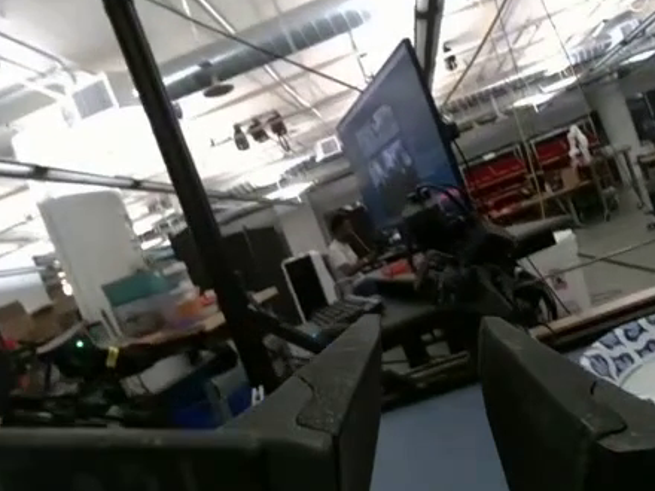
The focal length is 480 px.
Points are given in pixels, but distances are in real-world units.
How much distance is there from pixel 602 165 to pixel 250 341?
4.789 meters

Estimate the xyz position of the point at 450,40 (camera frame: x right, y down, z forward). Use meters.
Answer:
(1.192, -1.977, 4.559)

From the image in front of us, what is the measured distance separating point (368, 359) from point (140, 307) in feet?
8.319

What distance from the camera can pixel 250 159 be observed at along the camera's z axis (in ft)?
15.731

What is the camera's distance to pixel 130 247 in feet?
11.848

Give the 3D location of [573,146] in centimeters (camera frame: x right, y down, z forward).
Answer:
(246.8, -99.5, 457.2)

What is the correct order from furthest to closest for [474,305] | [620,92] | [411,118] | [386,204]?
1. [620,92]
2. [386,204]
3. [411,118]
4. [474,305]

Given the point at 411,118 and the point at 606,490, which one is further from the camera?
the point at 411,118

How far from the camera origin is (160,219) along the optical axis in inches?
180.47

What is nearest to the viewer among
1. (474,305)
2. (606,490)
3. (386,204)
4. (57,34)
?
(606,490)

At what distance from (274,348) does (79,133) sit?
3866mm

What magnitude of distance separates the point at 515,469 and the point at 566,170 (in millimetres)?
5151

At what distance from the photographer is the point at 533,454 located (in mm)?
79

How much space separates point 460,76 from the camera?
460.6cm

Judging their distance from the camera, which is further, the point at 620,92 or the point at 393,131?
the point at 620,92

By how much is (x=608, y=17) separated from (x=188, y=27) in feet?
12.712

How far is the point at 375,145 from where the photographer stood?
1.438m

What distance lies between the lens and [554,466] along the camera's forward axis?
2.77 inches

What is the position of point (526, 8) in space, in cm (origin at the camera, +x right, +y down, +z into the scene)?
(192.7, -230.5, 448.2)

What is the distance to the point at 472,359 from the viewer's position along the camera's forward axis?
0.782 metres

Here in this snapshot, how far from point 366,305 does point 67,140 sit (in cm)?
359.6

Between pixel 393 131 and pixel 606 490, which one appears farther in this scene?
pixel 393 131

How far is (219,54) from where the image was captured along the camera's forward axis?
11.762ft
